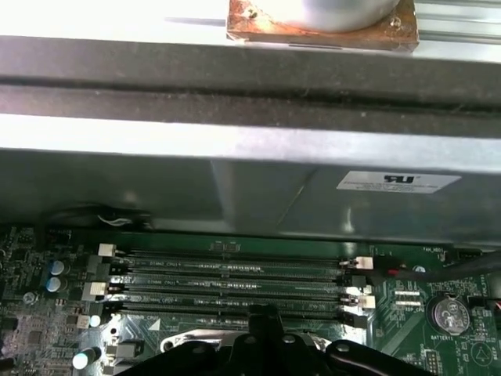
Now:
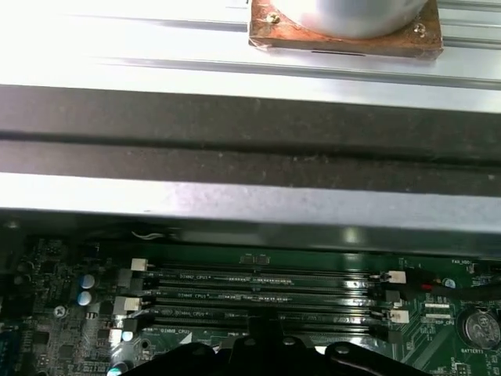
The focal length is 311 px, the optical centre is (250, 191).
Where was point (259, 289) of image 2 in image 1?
[228, 276]
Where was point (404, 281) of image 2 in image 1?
[371, 267]
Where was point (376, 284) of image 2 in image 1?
[346, 271]
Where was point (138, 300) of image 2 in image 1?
[105, 284]
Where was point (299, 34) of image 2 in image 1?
[276, 28]
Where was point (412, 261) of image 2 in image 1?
[383, 248]
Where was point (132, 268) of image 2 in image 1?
[100, 253]
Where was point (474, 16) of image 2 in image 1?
[451, 11]
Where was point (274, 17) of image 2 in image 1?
[251, 12]
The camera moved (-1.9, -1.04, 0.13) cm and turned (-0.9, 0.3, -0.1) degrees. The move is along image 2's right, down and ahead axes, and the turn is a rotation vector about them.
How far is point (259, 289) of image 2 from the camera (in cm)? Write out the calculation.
Same point in image 1: (228, 276)
Lens distortion: small
Corrected for the turn = (228, 276) rotated by (0.9, -0.3, 0.1) degrees = (226, 271)
Parallax in x = 226 - 259 = -33 px
Pixels from centre = 226 - 250 = -24 px
Depth = (focal length × move right - pixels from centre × move ahead) / parallax = (311 × (-1.9) - (-24) × 0.13) / (-33) = (-590.9 - (-3.12)) / (-33) = -587.78 / (-33) = 17.8 cm
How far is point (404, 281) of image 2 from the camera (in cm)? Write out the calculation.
Same point in image 1: (371, 267)
Lens distortion: small
Corrected for the turn = (371, 267) rotated by (0.9, -0.3, 0.1) degrees = (369, 262)
Parallax in x = 369 - 404 = -35 px
Pixels from centre = 369 - 250 = 119 px
Depth = (focal length × move right - pixels from centre × move ahead) / parallax = (311 × (-1.9) - 119 × 0.13) / (-35) = (-590.9 - 15.47) / (-35) = -606.37 / (-35) = 17.3 cm
